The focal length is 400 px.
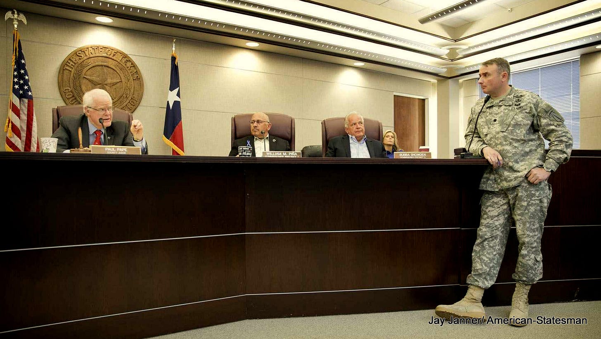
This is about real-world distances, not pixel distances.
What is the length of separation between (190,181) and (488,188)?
177cm

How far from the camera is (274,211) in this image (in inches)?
92.9

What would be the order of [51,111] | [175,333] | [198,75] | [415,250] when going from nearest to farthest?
[175,333]
[415,250]
[51,111]
[198,75]

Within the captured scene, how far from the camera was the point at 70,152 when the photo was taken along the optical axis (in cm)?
180

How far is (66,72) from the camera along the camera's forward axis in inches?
168

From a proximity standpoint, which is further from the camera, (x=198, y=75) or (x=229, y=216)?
(x=198, y=75)

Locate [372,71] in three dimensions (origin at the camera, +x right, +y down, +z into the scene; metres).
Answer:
(1.20, -1.62, 6.59)

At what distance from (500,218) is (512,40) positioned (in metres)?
4.15

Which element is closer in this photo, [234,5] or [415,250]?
[415,250]

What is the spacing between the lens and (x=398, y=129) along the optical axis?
282 inches

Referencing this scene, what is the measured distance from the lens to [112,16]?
4180 millimetres

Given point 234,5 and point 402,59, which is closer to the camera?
point 234,5

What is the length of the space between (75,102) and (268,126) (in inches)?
93.9

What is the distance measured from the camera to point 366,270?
2467mm

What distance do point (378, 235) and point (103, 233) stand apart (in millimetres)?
1557

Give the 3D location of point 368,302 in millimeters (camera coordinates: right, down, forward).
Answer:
(423, 823, 2469)

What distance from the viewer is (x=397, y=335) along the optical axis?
83.7 inches

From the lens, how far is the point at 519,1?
547cm

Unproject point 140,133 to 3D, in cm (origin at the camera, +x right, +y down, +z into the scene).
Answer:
(-104, -23, 258)

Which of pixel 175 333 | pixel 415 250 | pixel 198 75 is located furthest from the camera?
pixel 198 75

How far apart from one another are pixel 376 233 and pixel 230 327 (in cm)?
103

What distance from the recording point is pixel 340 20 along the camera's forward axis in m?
5.27

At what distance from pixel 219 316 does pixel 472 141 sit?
6.27 feet
